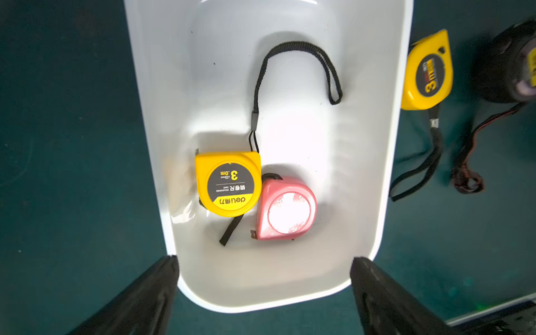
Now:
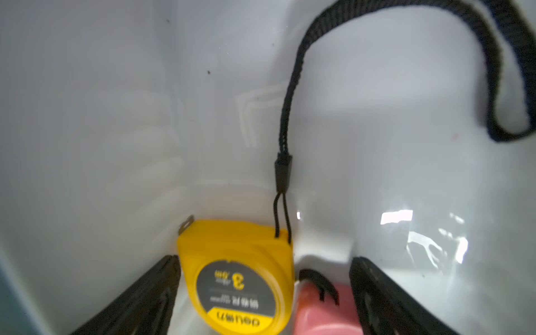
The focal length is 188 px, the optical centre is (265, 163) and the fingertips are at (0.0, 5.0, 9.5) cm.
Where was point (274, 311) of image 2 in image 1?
[253, 190]
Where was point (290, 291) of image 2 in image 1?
[260, 180]
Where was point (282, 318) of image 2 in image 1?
[256, 191]
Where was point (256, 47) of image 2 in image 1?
[241, 55]
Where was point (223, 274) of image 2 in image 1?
[225, 173]
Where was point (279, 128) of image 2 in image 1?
[254, 96]
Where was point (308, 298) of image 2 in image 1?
[268, 180]
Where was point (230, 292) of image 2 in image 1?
[228, 184]
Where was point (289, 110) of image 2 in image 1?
[259, 86]
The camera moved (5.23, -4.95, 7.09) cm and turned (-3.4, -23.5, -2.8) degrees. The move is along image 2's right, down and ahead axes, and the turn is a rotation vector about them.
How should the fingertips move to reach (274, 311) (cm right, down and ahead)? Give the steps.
Same point in image 1: (253, 190)
Lens distortion: small
With the camera's turn undone = (253, 190) rotated by (3.4, 23.5, 2.8) degrees = (332, 181)
Shift in y = 181 - 311 = -130 px
Pixels from centre = 181 - 163 = 18 px
Depth = (focal length · move down - pixels from centre · move ahead) / shift = (188 · (-4.95) - 18 · 7.09) / (-130) = (-930.6 - 127.62) / (-130) = -1058.22 / (-130) = 8.1 cm
Right of the camera ≈ 0.4 cm
Down from the camera ≈ 6.1 cm
From the fingertips = (right, down, depth) - fingertips = (0.4, 6.1, 8.1) - (0.0, 5.0, 9.5) = (0.4, 1.1, -1.4) cm
Is that point where the fingertips would close? yes
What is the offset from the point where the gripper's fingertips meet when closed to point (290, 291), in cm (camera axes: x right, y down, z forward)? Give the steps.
Same point in image 1: (260, 180)
Lens distortion: small
With the camera's turn undone = (260, 180) rotated by (3.4, 23.5, 2.8) degrees = (340, 171)
Shift in y = 171 - 291 = -120 px
Pixels from centre = 171 - 163 = 8 px
Depth = (focal length · move down - pixels from centre · move ahead) / shift = (188 · (-4.95) - 8 · 7.09) / (-120) = (-930.6 - 56.72) / (-120) = -987.32 / (-120) = 8.2 cm
Right of the camera ≈ 1.1 cm
Down from the camera ≈ 5.3 cm
From the fingertips = (right, down, depth) - fingertips = (1.1, 5.3, 8.2) - (0.0, 5.0, 9.5) = (1.1, 0.3, -1.3) cm
Is that point where the fingertips would close? yes
